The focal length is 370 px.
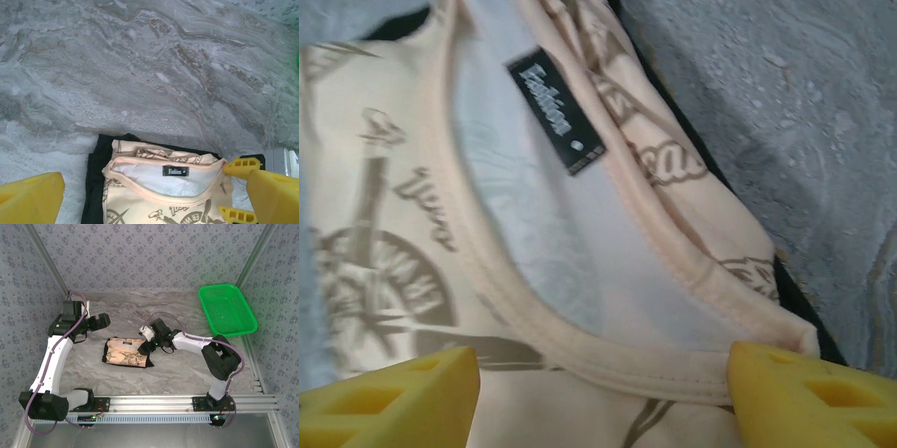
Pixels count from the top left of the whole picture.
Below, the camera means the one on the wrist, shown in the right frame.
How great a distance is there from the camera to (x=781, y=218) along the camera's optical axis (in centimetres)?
14.8

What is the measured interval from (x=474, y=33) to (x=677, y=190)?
0.107 metres

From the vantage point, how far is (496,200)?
0.125 m

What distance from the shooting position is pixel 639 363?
105mm

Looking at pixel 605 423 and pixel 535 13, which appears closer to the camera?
pixel 605 423

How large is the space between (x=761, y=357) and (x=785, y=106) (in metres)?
0.122

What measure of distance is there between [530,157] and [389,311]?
2.69 inches

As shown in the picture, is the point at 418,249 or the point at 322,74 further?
the point at 322,74

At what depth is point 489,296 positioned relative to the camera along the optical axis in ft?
0.384

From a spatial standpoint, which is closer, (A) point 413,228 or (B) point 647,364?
(B) point 647,364

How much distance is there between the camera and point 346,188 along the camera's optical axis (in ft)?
0.442

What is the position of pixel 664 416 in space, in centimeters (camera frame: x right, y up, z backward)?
(1.8, -5.4, -10.2)

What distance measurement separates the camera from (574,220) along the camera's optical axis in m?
0.116

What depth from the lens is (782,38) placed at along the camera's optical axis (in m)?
0.166

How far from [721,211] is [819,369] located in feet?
0.148

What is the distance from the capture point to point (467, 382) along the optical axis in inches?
3.48

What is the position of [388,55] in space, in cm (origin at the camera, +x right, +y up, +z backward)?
(-9.2, 7.4, -15.7)
